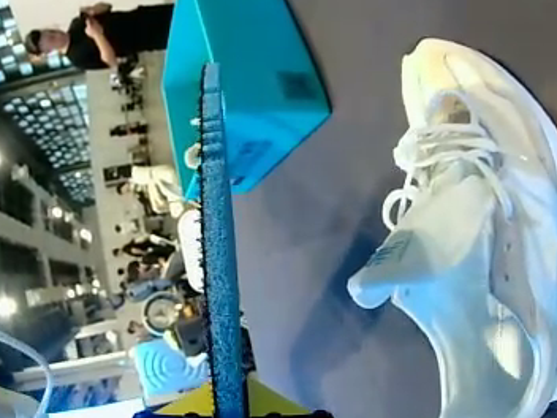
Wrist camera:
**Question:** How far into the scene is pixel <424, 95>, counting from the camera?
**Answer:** 207 mm, roughly.

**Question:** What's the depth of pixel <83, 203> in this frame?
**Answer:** That's 6950 mm.

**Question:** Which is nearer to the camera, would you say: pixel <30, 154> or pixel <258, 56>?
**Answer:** Pixel <258, 56>.

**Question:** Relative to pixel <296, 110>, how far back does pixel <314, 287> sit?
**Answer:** Roughly 131 mm farther from the camera.

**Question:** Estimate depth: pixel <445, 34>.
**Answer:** I'd say 237 mm.

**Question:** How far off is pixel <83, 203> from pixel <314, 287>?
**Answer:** It comes to 7943 mm.

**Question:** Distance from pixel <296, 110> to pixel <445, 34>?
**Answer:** The distance is about 203 mm.

